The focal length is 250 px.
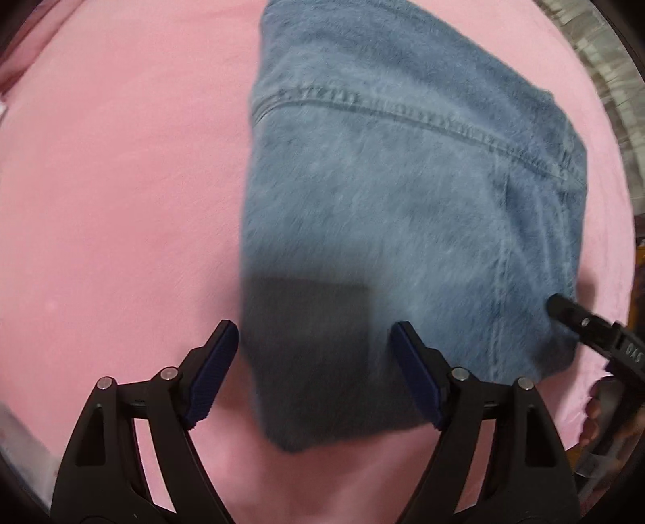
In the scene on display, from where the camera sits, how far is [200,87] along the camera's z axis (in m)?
0.13

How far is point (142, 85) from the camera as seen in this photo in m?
0.13

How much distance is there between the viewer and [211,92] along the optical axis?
13.4cm

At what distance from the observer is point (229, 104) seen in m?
0.14

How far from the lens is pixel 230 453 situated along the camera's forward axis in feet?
0.41

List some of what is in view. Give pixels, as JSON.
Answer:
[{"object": "pink bedsheet", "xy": [121, 181]}, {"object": "folded jeans", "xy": [403, 210]}]

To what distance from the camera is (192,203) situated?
135mm

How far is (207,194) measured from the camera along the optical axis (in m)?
0.14
